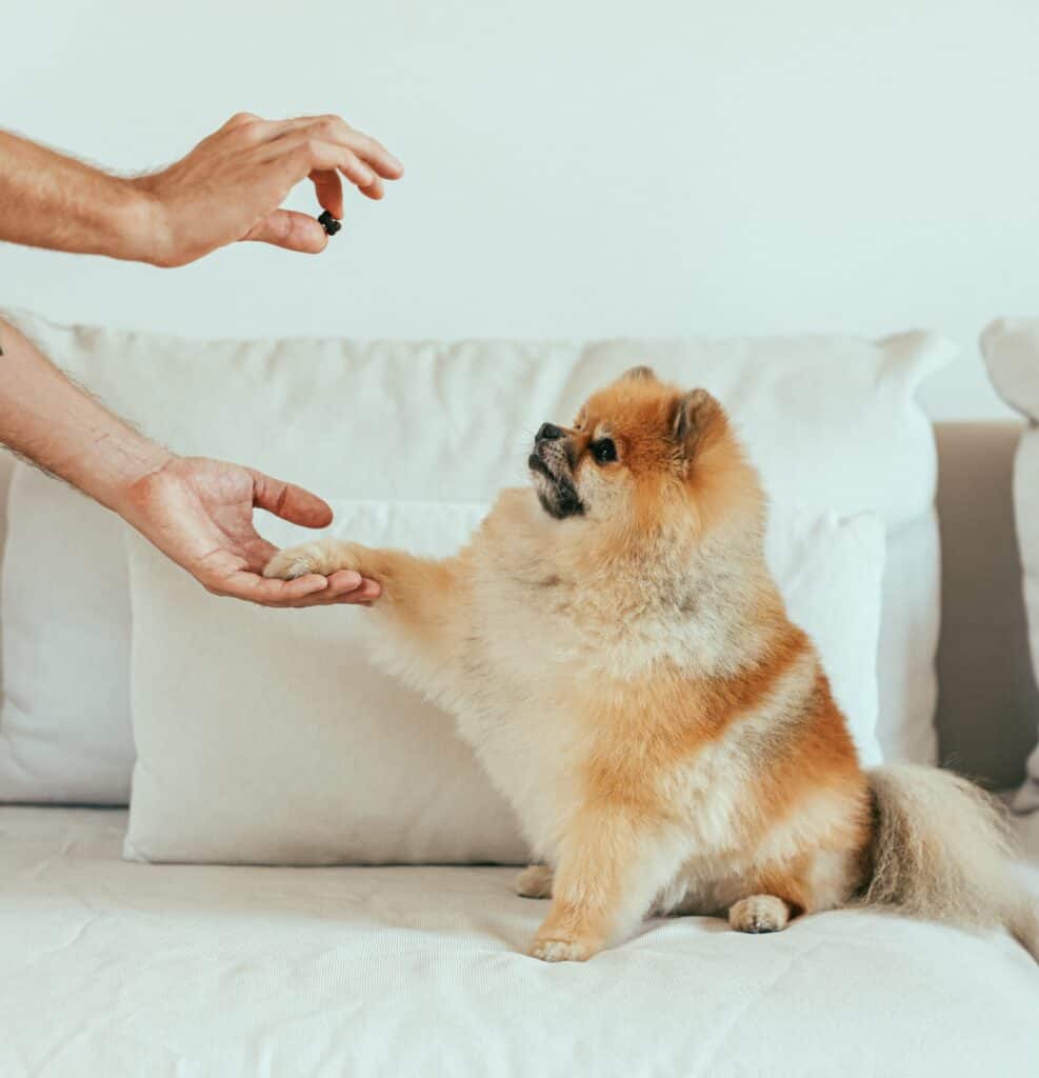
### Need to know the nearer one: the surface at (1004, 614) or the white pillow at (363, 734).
the white pillow at (363, 734)

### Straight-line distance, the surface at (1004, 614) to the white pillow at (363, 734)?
about 0.61m

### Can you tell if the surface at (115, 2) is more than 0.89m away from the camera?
yes

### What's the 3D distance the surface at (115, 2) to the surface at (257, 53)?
about 0.14m

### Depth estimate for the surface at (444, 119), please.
about 1.98m

